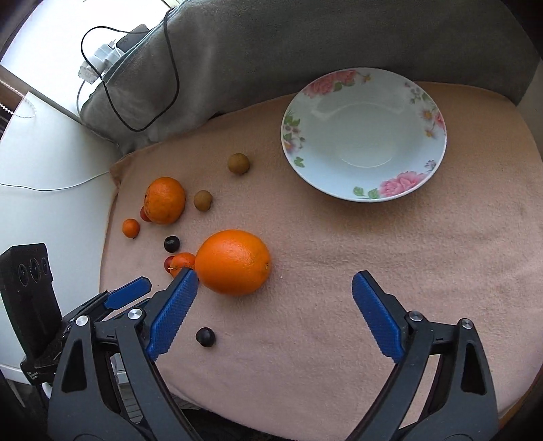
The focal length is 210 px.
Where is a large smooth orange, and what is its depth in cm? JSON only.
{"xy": [232, 264], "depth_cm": 16.9}
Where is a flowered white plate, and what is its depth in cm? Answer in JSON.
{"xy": [364, 135], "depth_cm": 20.0}
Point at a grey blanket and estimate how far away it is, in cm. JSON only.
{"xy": [240, 54], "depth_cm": 17.6}
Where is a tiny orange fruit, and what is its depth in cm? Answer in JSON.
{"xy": [131, 225], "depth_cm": 31.9}
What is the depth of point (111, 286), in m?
0.333
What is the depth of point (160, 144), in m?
0.373
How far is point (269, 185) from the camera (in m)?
0.239
